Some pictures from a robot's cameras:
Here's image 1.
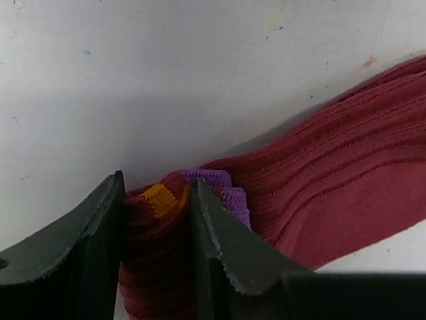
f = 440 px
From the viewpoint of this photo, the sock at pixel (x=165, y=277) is 138 mm away.
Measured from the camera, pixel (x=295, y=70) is 162 mm away.
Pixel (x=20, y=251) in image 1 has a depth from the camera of 82 mm.
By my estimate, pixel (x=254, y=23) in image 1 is 149 mm from the camera.
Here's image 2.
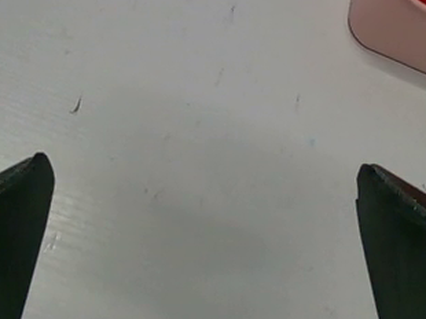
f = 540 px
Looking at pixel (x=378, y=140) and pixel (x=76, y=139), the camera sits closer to pixel (x=76, y=139).
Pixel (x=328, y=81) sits 427 mm from the camera.
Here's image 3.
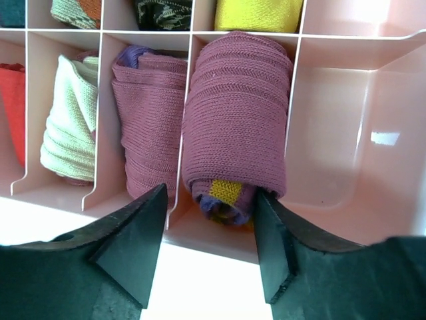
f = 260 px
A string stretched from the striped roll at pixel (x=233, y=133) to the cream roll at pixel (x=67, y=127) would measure 119 mm.
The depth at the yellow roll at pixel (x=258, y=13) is 150 mm.
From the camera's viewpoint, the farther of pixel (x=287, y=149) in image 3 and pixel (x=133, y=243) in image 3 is pixel (x=287, y=149) in image 3.
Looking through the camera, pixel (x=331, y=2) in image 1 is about 156 mm away.
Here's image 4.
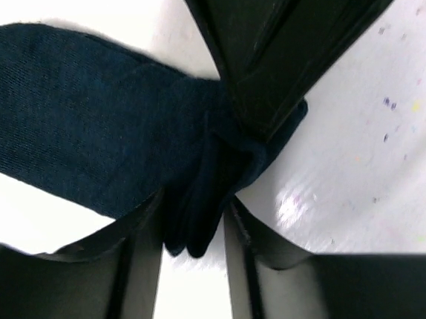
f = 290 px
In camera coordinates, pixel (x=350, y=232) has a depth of 148 mm.
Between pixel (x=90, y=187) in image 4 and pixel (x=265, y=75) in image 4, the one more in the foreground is pixel (x=265, y=75) in image 4.
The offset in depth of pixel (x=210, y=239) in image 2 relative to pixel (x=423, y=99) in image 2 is -87 mm.
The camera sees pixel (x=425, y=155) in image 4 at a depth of 139 mm.
